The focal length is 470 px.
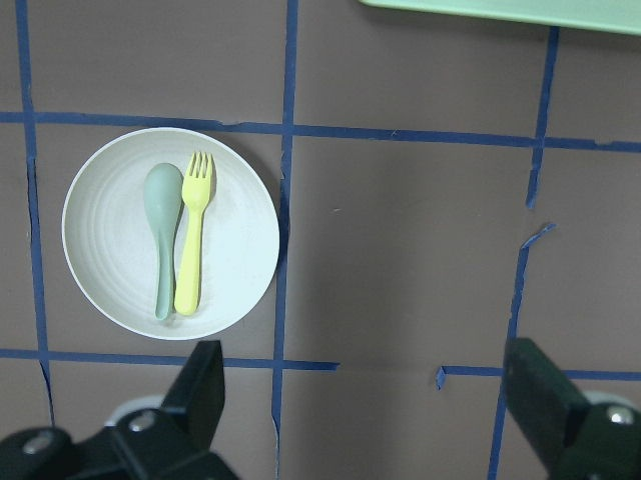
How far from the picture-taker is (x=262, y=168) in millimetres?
446

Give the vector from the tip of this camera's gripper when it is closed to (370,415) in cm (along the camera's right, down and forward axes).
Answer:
(3.3, 14.9, 33.6)

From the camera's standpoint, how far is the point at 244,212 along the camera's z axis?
0.450m

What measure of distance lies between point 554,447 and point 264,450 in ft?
1.466

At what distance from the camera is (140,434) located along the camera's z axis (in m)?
0.095

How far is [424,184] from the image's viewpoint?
45.0 cm

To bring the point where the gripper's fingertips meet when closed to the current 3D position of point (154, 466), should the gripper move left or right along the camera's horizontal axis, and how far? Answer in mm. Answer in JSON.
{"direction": "left", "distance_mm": 42}

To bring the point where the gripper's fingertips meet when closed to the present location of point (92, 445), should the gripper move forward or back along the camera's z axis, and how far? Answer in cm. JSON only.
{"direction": "back", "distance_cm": 5.9}

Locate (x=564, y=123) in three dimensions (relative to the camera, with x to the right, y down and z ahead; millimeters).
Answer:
(223, -109, 441)

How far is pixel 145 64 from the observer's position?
1.391 feet

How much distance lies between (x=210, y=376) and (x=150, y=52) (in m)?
0.380

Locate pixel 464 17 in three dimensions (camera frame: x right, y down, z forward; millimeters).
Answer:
(122, -200, 422)

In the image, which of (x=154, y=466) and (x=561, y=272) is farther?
(x=561, y=272)

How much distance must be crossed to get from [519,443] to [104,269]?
18.43 inches

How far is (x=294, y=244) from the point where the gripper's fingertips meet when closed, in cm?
30.7

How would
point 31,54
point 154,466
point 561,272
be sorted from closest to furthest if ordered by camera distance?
1. point 154,466
2. point 31,54
3. point 561,272

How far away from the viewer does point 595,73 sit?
433mm

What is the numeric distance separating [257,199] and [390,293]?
0.160 metres

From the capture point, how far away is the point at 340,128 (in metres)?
0.438

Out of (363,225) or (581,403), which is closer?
(581,403)

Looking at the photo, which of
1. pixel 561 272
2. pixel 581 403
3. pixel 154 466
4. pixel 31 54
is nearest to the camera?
pixel 154 466

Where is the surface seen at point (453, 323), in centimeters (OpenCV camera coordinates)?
(12.7, 8.7, 47.8)

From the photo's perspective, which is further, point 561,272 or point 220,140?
point 561,272

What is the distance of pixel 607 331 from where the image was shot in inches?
19.02

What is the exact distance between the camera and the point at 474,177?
0.450m

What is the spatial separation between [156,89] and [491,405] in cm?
46.1

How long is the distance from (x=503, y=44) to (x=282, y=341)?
35.4 cm
